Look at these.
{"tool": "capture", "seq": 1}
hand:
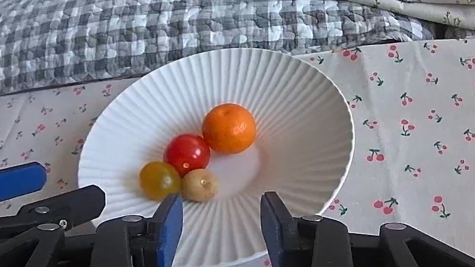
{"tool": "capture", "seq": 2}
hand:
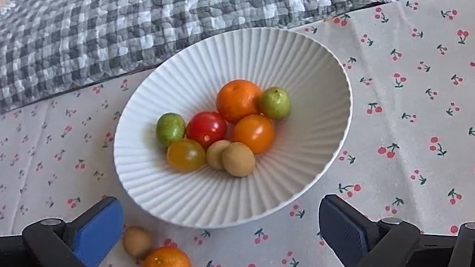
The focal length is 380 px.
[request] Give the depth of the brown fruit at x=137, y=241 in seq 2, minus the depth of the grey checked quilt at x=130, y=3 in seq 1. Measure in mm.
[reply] -153 mm
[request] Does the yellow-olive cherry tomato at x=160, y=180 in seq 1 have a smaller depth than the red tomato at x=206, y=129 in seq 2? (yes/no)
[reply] yes
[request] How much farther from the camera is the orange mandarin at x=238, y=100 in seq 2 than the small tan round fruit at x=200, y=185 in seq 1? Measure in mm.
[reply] 61 mm
